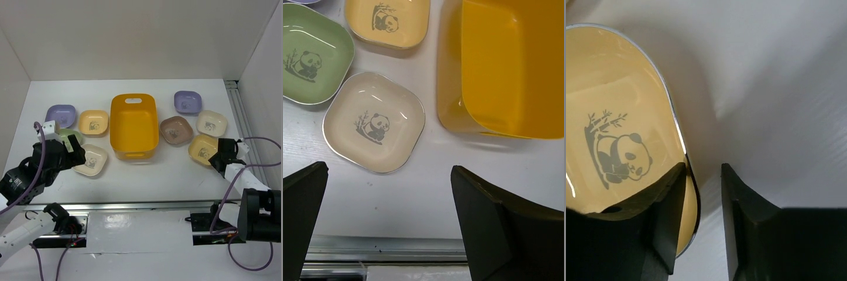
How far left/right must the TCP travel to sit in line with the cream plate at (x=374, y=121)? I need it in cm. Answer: Left by 3.3cm.
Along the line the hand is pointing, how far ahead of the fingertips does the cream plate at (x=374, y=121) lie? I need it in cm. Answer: Approximately 19.0cm.
